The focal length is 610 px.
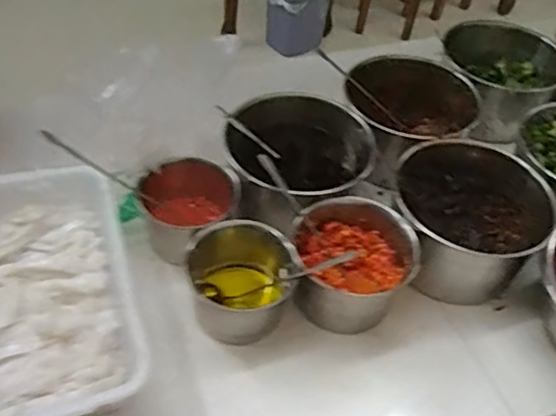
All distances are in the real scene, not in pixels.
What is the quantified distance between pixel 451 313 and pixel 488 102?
0.422 m

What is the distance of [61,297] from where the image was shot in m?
0.732

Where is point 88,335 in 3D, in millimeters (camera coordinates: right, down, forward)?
(-212, 143, 676)

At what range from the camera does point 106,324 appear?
2.276ft

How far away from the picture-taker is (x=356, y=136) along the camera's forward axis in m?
0.868

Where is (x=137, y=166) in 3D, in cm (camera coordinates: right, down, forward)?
(-19.0, -5.6, 82.1)

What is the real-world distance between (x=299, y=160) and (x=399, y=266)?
29.6 centimetres

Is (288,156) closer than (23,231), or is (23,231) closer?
(23,231)

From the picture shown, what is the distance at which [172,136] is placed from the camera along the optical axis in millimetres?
862

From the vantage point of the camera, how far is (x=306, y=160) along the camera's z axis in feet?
3.395

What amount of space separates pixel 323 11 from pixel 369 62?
169.8 centimetres

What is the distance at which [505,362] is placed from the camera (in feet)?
2.584

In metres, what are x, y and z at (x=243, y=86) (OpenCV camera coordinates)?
(-0.050, -0.178, 0.885)

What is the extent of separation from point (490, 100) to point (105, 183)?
0.675 metres

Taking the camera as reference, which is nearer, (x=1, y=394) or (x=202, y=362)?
(x=1, y=394)

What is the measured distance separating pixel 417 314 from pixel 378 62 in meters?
0.453

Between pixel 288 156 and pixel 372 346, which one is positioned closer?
pixel 372 346

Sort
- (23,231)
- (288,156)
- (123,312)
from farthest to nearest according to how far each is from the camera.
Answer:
(288,156)
(23,231)
(123,312)

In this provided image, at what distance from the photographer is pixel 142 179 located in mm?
831

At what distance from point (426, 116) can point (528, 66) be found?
0.736 ft

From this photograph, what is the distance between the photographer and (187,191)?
87.7cm

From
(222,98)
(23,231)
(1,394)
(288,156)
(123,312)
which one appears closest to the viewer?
(1,394)

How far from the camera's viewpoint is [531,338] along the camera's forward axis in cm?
81.8
